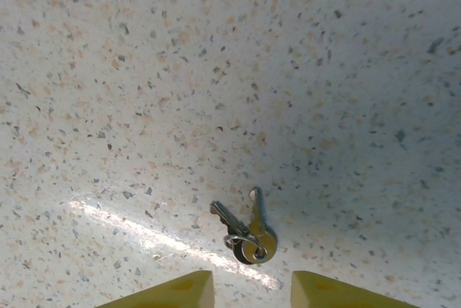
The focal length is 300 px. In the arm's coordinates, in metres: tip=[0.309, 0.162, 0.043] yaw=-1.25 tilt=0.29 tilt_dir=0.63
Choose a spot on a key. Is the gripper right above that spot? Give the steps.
Key: at (256, 221)
Where the gripper would land: (258, 245)
Gap right in the picture: about -0.001 m
Gap up in the picture: about 0.010 m
Picture right, in the arm's axes = (cos(yaw), sin(yaw)) = (cos(-1.25), sin(-1.25)) = (0.315, -0.949)
Picture up, in the arm's axes = (-sin(yaw), cos(yaw)) = (0.949, 0.315)
Move = gap right * picture right + gap up * picture up = -0.001 * (0.315, -0.949) + 0.010 * (0.949, 0.315) = (0.009, 0.004) m
Target = tip + move = (0.309, 0.162) + (0.009, 0.004) = (0.318, 0.166) m
Distance to move = sqrt(0.009^2 + 0.004^2) = 0.010 m
Lined up (within 0.02 m)? 0.010 < 0.02, so yes
